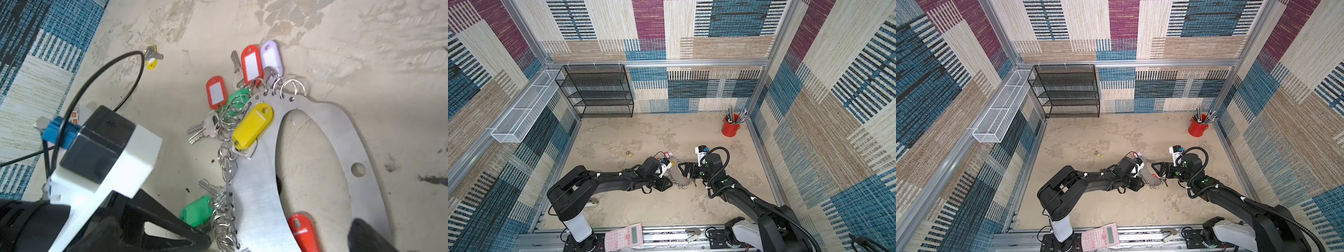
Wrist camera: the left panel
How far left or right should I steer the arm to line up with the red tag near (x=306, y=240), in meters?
right by 0.054 m
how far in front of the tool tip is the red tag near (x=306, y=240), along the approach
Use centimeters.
4.7 cm
